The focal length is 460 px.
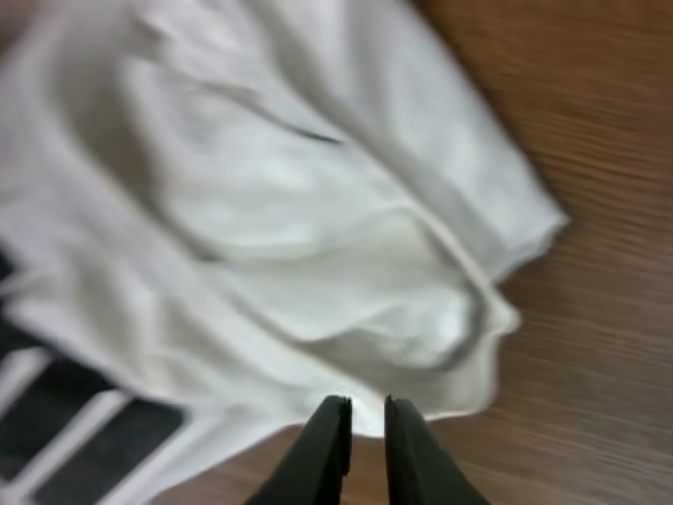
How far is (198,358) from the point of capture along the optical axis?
0.632ft

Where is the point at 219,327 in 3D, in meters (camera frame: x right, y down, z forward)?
(-0.048, 0.031, 0.190)

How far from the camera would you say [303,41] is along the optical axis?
0.573 ft

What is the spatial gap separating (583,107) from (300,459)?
0.156m

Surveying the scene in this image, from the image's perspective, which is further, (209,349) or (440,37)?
(209,349)

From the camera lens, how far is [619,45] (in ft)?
0.503

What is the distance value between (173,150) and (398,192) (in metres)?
0.093

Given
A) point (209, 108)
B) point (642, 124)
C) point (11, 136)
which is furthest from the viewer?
point (11, 136)

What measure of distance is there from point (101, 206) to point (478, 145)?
0.155 meters

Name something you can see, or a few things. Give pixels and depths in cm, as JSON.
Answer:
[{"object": "white cloth", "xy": [288, 240], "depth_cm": 18.2}]

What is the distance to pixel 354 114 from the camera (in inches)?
6.79

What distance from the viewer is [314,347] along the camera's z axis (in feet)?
0.599

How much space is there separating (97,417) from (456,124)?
0.198 m

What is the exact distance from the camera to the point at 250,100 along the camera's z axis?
0.588ft

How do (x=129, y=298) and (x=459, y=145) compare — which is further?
(x=129, y=298)

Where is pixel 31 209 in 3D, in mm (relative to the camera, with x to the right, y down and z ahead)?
(-131, -19, 205)

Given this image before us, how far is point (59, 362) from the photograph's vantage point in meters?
0.209

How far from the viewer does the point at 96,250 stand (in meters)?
0.200
